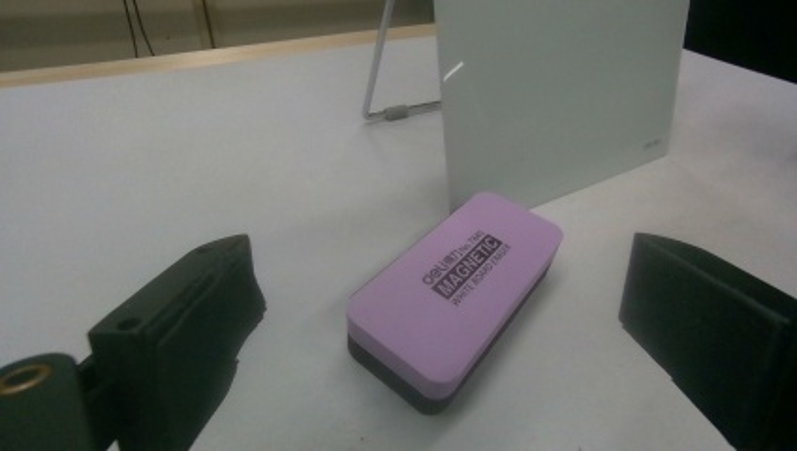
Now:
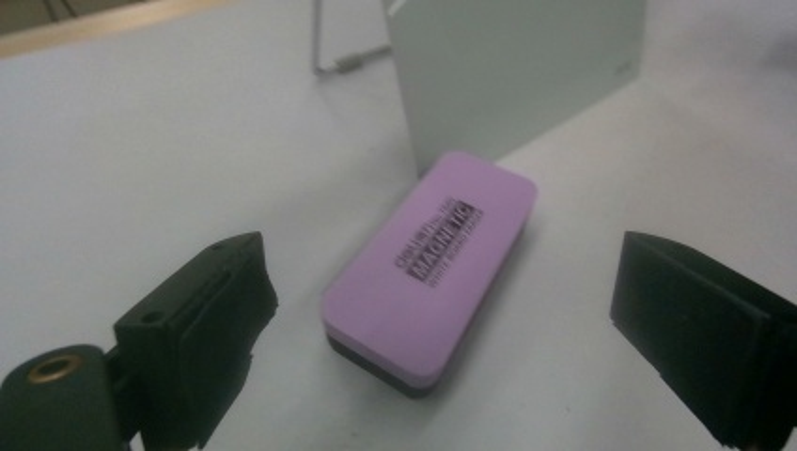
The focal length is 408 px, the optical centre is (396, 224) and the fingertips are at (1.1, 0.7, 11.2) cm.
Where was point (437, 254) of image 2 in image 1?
[463, 277]
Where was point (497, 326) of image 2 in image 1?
[514, 358]
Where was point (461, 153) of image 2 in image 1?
[492, 194]
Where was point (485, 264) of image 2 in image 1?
[508, 292]
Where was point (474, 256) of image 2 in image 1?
[498, 284]
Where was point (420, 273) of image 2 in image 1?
[445, 291]
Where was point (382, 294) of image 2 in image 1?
[407, 304]
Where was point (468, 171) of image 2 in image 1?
[499, 210]
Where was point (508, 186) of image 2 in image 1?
[535, 228]
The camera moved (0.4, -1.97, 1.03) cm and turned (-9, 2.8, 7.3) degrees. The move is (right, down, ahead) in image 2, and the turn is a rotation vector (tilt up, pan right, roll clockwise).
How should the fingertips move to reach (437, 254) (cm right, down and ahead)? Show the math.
In image 1: (463, 277)
Lens distortion: small
Corrected for the turn = (463, 277) rotated by (9, -2.8, -7.3) degrees = (444, 205)
Disparity in y = 205 - 254 = -49 px
Pixels from centre = 205 - 224 = -19 px
Depth = (focal length * move down - pixels from centre * move ahead) / disparity = (408 * (-1.97) - (-19) * 1.03) / (-49) = (-803.76 - (-19.57)) / (-49) = -784.19 / (-49) = 16.0 cm
Right of the camera = (x - centre x) * depth / focal length = (437 - 396) * 16.0 / 408 = 1.6 cm
Down from the camera = (y - centre y) * depth / focal length = (254 - 224) * 16.0 / 408 = 1.2 cm
Offset = (right, down, depth) - fingertips = (1.6, 1.2, 16.0) - (1.1, 0.7, 11.2) = (0.5, 0.5, 4.8) cm
Would closing now pinch that exact spot? no
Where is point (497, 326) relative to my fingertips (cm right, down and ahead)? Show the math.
In image 1: (514, 358)
Lens distortion: small
Corrected for the turn = (514, 358) rotated by (9, -2.8, -7.3) degrees = (500, 275)
Disparity in y = 275 - 326 = -51 px
Pixels from centre = 275 - 224 = 51 px
Depth = (focal length * move down - pixels from centre * move ahead) / disparity = (408 * (-1.97) - 51 * 1.03) / (-51) = (-803.76 - 52.53) / (-51) = -856.29 / (-51) = 16.8 cm
Right of the camera = (x - centre x) * depth / focal length = (497 - 396) * 16.8 / 408 = 4.2 cm
Down from the camera = (y - centre y) * depth / focal length = (326 - 224) * 16.8 / 408 = 4.2 cm
Offset = (right, down, depth) - fingertips = (4.2, 4.2, 16.8) - (1.1, 0.7, 11.2) = (3.1, 3.5, 5.6) cm
Would closing now pinch that exact spot? no
